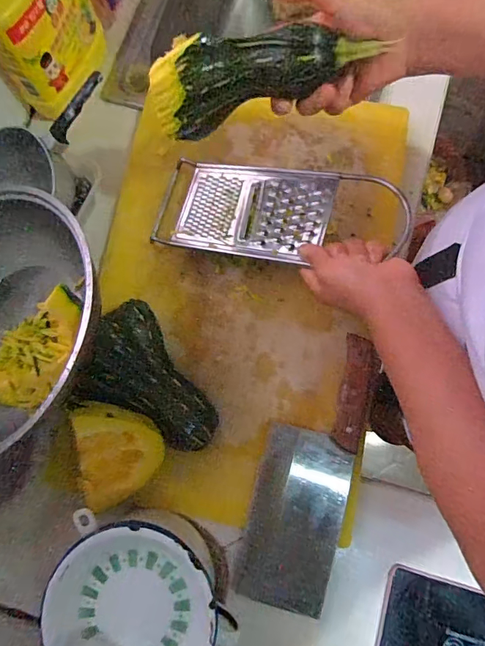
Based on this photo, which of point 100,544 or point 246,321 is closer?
point 100,544

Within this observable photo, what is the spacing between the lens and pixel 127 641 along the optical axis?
383 millimetres

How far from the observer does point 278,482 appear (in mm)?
472

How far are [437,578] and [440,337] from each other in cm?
29.2

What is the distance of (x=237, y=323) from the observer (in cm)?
50.6

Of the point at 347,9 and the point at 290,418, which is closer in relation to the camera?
the point at 347,9

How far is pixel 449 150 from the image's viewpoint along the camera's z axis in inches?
43.50

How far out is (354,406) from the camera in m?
0.464

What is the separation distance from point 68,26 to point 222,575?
0.659 m

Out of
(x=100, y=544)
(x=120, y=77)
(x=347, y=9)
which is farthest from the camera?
(x=120, y=77)

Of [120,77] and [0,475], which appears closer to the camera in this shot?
[0,475]

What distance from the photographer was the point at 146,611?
1.274 ft

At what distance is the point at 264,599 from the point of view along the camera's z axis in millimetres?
452

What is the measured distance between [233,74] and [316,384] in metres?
0.316

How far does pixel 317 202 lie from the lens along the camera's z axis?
459 millimetres

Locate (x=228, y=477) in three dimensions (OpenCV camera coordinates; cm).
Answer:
(-1.6, 17.1, 47.0)

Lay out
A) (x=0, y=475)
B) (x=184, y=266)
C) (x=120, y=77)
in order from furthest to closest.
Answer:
(x=120, y=77), (x=184, y=266), (x=0, y=475)

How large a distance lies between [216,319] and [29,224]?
0.772 feet

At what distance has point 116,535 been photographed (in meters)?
0.383

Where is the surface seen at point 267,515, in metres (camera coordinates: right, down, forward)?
(0.028, 0.212, 0.471)

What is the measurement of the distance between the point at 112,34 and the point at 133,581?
0.712 meters

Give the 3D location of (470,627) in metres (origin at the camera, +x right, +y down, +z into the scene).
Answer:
(0.238, 0.318, 0.446)

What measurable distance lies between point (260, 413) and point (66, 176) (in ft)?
1.261
